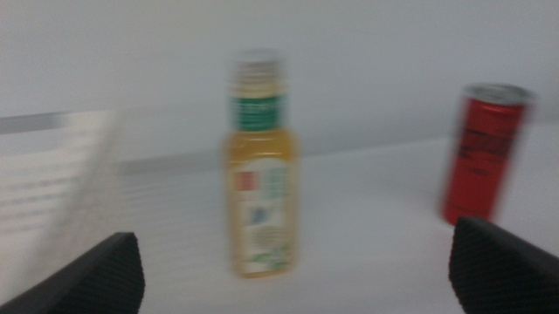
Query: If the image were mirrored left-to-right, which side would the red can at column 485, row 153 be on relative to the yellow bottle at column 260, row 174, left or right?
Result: left
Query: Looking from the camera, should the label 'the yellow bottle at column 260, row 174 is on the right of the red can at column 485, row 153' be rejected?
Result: yes
